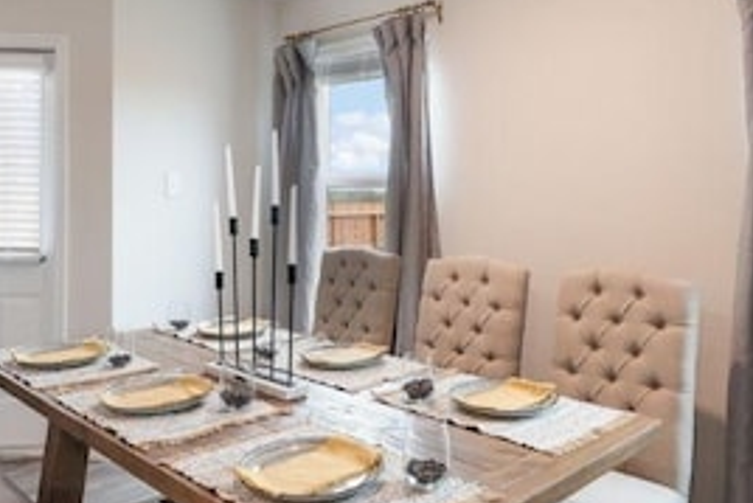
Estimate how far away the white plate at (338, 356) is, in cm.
217.2
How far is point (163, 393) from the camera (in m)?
1.81
